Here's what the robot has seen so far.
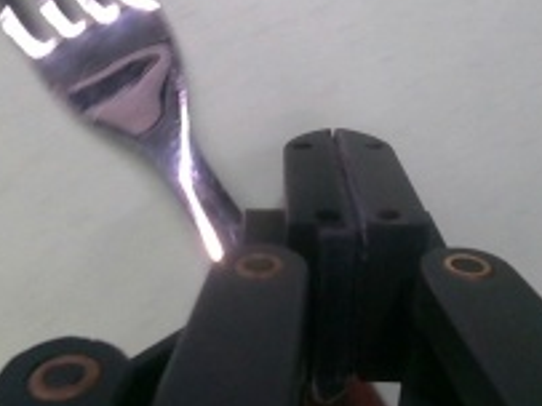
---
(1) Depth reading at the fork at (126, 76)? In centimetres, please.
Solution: about 10.7 cm
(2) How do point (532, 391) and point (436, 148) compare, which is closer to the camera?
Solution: point (532, 391)
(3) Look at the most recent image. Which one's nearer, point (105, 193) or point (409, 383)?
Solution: point (409, 383)
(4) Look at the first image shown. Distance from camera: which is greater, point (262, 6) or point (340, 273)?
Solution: point (262, 6)
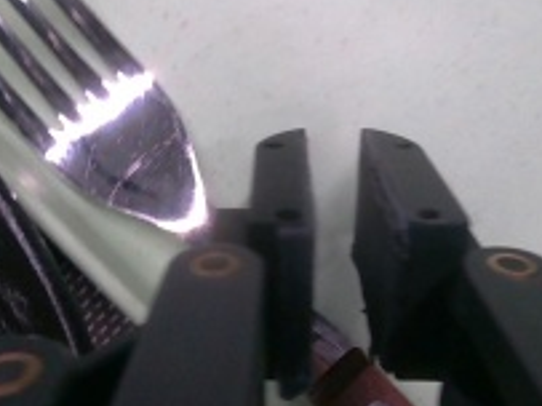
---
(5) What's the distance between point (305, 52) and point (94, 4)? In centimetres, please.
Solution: about 4.0 cm
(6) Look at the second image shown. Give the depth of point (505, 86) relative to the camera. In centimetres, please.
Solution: about 12.0 cm
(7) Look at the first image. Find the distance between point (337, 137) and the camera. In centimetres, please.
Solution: about 10.9 cm
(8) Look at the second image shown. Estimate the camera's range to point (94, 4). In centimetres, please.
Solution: about 10.9 cm
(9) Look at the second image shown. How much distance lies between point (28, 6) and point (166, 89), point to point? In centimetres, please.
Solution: about 2.9 cm
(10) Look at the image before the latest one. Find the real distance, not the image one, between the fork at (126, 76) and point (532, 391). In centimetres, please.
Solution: about 8.4 cm
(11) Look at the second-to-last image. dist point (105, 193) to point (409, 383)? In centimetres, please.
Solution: about 6.1 cm
